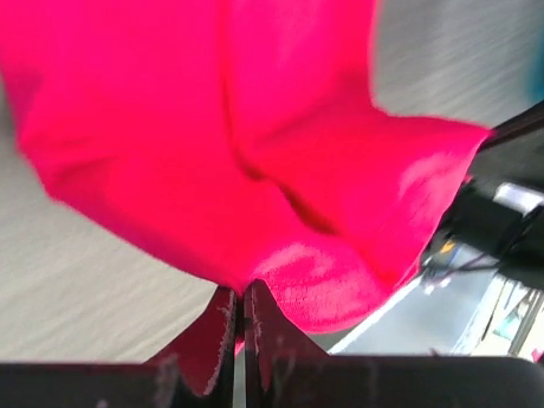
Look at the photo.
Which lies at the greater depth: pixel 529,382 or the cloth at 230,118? the cloth at 230,118
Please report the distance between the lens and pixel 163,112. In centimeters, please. 20.6 cm
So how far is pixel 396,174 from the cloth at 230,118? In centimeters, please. 8.5 cm
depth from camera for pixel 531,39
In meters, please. 0.491 m
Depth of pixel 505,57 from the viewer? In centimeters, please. 46.4 cm
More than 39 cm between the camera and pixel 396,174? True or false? false
